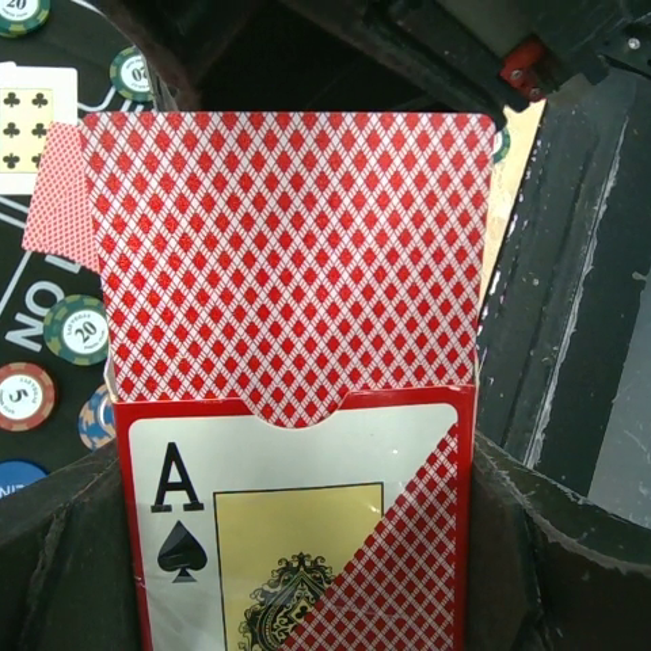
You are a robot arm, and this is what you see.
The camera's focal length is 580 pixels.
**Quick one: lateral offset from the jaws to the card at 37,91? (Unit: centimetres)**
19.0 cm left

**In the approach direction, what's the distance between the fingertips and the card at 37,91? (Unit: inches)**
about 11.4 in

